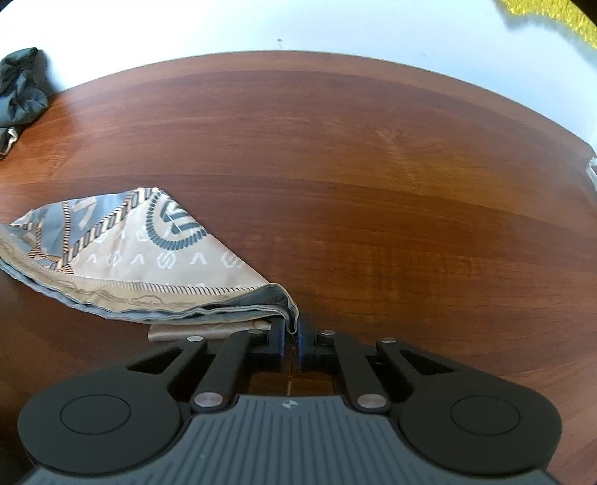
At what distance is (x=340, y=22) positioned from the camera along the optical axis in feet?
1.220

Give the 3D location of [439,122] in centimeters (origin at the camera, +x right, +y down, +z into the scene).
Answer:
(19.9, -18.2, 31.5)

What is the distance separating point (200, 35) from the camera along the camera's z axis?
1.325 ft

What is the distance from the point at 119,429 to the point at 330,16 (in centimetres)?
57.5

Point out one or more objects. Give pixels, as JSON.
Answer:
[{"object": "folded scarf", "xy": [123, 257]}]

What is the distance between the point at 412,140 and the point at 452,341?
0.756 feet

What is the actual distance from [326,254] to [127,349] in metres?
0.160

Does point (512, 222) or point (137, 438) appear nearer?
point (137, 438)

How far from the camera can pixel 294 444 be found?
0.043 m

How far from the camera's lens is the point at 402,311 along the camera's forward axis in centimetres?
18.8

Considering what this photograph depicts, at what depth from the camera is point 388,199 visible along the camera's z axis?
240 millimetres

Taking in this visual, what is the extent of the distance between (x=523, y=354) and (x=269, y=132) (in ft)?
1.103

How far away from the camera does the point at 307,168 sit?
0.259 m

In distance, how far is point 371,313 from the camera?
188 millimetres

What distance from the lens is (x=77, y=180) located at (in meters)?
0.262

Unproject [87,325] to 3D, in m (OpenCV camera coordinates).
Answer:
(-0.154, 0.054, 0.159)

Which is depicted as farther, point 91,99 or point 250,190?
point 91,99

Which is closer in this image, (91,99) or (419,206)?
(419,206)
